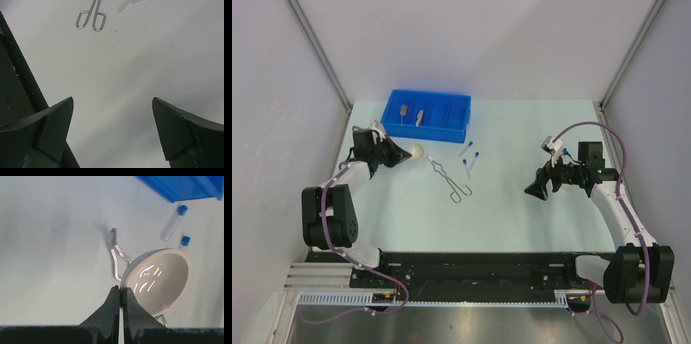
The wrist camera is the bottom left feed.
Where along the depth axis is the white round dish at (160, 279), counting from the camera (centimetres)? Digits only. 16.2
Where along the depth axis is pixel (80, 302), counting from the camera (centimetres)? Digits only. 24.3
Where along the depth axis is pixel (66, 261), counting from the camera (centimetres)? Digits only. 22.6
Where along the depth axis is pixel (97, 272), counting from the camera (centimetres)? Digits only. 25.6
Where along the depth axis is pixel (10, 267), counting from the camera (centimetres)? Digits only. 19.1
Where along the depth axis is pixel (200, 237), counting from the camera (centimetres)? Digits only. 42.4
